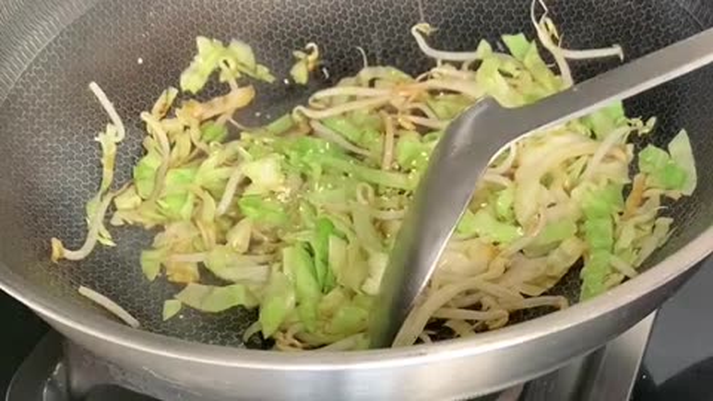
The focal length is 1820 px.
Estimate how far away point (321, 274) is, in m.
0.660
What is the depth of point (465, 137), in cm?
60.8
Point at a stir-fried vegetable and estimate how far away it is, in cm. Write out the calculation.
Location: (364, 181)
Edge pixels: (52, 244), (694, 186)
Size in the image = sqrt((694 - 52)**2 + (244 - 186)**2) = 645 px
Actual size ~ 24.0 cm
Distance from the camera = focal length * actual size / size in the image = 1820 * 24.0 / 645 = 67.7 cm
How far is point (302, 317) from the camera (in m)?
0.649
